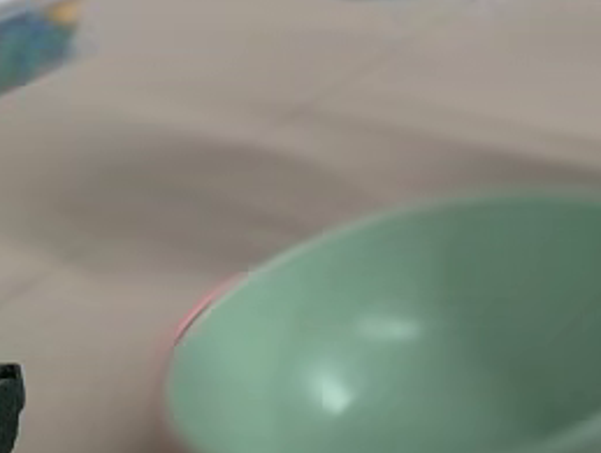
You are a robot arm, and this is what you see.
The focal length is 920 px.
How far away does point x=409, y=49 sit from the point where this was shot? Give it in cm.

Roughly 62 cm.

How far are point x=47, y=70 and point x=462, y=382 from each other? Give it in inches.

Roughly 17 in.

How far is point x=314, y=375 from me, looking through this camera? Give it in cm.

Roughly 27 cm.

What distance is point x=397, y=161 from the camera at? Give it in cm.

Roughly 47 cm.

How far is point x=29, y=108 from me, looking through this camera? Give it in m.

Roughly 0.55 m.

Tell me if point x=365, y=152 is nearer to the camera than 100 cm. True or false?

True.

